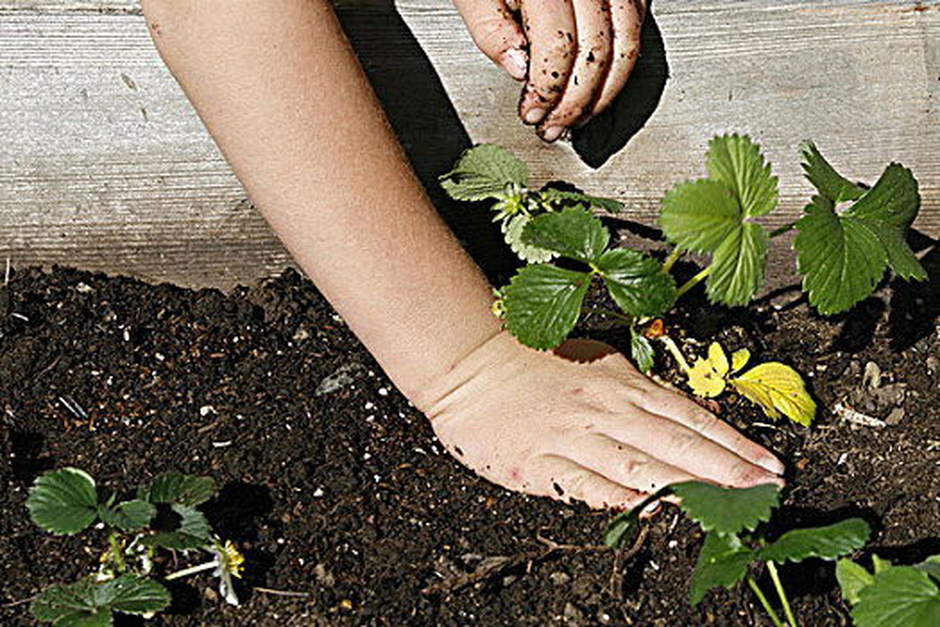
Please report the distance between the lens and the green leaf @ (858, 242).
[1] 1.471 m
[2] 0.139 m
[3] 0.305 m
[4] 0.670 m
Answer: 4
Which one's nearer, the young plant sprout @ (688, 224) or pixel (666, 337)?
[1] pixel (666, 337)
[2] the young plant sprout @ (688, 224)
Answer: 2
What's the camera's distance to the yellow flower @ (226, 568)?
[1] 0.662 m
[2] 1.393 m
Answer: 1
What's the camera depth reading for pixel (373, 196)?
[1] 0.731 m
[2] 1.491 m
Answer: 1
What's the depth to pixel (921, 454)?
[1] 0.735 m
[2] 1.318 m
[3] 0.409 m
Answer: 1
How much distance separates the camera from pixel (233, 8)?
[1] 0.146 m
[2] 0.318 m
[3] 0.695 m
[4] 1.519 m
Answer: 3
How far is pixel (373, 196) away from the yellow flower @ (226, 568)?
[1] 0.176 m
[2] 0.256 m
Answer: 1
